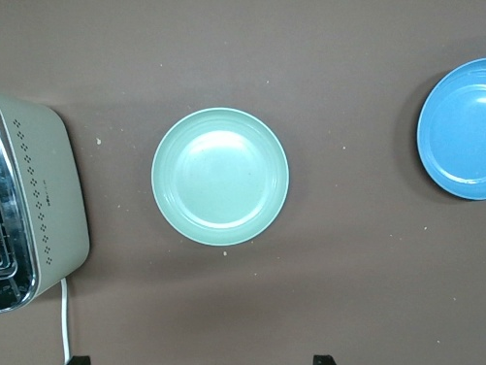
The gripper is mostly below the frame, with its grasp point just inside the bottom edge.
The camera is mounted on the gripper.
Ignoring sideways offset, the pale green plate at (219, 175) is ahead of the fingertips along the approach axis by 16 inches.
Ignoring sideways offset, the toaster at (46, 198) is ahead of the fingertips along the approach axis by 11 inches.
In the photo, the toaster at (46, 198) is found to the left of the gripper.
In the camera picture, the vertical way to aim at the toaster at (46, 198) is up.
